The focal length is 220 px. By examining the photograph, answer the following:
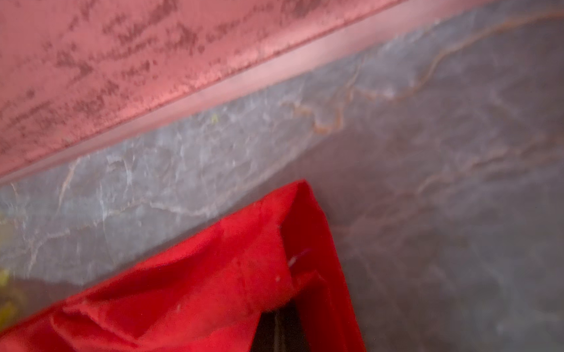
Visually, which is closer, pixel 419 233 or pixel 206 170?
pixel 419 233

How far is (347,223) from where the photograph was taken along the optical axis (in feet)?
0.311

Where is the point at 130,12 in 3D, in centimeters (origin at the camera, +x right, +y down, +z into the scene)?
(-7.7, -7.8, 11.0)

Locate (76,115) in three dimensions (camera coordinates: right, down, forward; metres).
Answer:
(-0.187, -0.051, 0.198)

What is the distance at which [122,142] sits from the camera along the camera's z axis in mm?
178

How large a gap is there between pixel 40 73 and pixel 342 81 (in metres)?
0.193

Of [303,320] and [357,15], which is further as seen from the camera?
[357,15]

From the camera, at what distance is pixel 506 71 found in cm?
8.2

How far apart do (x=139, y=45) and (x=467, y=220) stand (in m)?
0.179

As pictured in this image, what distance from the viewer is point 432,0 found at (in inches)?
3.94

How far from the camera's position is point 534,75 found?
0.257 ft

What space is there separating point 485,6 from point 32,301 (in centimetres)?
35.9

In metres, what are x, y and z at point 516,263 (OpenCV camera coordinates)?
(0.073, 0.025, 0.072)

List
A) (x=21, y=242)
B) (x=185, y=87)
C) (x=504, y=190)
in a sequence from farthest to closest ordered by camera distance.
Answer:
(x=21, y=242), (x=185, y=87), (x=504, y=190)

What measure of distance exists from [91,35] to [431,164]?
0.587 ft

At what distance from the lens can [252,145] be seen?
12.2 cm

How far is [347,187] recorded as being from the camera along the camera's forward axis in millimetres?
97

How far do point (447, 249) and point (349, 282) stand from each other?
1.41 inches

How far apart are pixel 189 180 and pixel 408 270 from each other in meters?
0.121

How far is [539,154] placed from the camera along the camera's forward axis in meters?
0.075

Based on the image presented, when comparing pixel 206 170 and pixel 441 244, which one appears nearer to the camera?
pixel 441 244

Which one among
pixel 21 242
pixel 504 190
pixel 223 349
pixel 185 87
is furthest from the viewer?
pixel 21 242

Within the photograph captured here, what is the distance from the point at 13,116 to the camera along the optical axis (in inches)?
7.43
